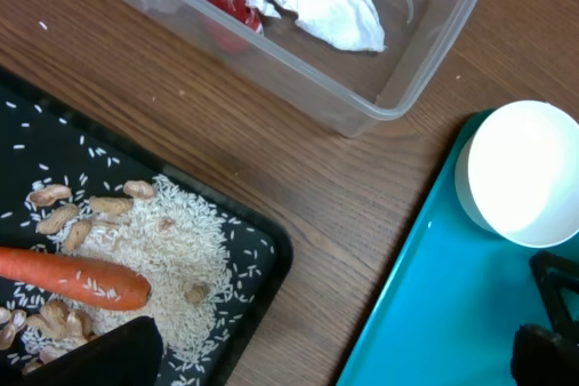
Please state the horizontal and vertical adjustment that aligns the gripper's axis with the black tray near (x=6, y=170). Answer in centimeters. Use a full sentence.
To center the black tray near (x=6, y=170) on the tool axis, the gripper moves 24.1 cm to the left and 2.1 cm down.
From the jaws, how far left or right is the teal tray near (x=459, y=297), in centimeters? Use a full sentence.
Measured left/right from the fingertips, the teal tray near (x=459, y=297) sits 10.8 cm to the right.
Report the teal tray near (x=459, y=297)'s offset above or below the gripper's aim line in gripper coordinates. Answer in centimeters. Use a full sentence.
In the gripper's frame, the vertical correction needed to align with the teal tray near (x=459, y=297) is 14.5 cm down.
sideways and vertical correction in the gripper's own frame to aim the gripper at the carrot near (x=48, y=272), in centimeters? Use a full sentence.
Aligning the claw with the carrot near (x=48, y=272) in gripper coordinates takes 19.8 cm to the left and 7.8 cm down.
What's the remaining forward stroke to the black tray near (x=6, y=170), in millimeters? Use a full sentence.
Counting only the direction the gripper points, the black tray near (x=6, y=170) is ahead of the jaw tips by 179 mm.
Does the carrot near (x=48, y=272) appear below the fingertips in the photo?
No.
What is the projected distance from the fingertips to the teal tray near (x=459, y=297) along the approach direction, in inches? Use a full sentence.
Projected onto the approach axis, the distance from the fingertips to the teal tray near (x=459, y=297) comes to 7.5 in.
